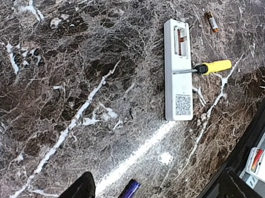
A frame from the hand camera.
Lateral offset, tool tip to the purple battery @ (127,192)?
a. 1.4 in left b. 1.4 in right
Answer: a
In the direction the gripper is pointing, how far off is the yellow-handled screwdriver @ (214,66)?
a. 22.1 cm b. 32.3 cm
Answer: a
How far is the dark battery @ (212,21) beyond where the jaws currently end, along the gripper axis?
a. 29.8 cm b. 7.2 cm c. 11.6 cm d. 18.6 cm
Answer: a
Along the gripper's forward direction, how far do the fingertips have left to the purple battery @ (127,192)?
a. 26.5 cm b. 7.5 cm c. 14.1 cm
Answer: b
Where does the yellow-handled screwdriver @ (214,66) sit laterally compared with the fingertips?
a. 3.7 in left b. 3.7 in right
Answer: b
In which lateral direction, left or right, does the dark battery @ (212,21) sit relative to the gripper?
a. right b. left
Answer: a
